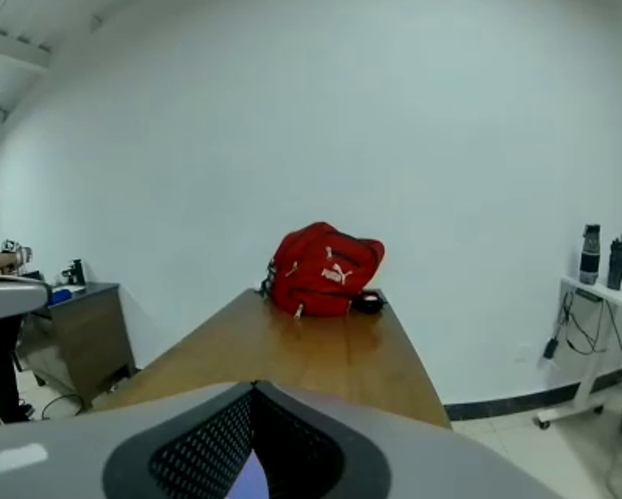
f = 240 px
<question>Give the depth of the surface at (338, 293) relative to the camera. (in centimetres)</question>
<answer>The surface at (338, 293) sits 73.8 centimeters from the camera.</answer>
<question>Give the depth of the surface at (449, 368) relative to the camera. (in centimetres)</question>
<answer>The surface at (449, 368) sits 99.5 centimeters from the camera.</answer>
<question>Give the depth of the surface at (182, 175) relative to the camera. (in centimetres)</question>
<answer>The surface at (182, 175) sits 101.6 centimeters from the camera.</answer>
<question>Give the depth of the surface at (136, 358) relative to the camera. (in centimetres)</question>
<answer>The surface at (136, 358) sits 120.0 centimeters from the camera.</answer>
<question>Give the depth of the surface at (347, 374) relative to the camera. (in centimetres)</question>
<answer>The surface at (347, 374) sits 43.8 centimeters from the camera.</answer>
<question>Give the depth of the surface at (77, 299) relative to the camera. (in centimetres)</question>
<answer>The surface at (77, 299) sits 85.6 centimeters from the camera.</answer>
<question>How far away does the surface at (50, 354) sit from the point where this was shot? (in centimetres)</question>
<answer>The distance from the camera to the surface at (50, 354) is 76.8 centimeters.</answer>
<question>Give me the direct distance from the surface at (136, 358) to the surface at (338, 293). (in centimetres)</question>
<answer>In the real scene, the surface at (136, 358) and the surface at (338, 293) are separated by 144.5 centimeters, point to point.</answer>
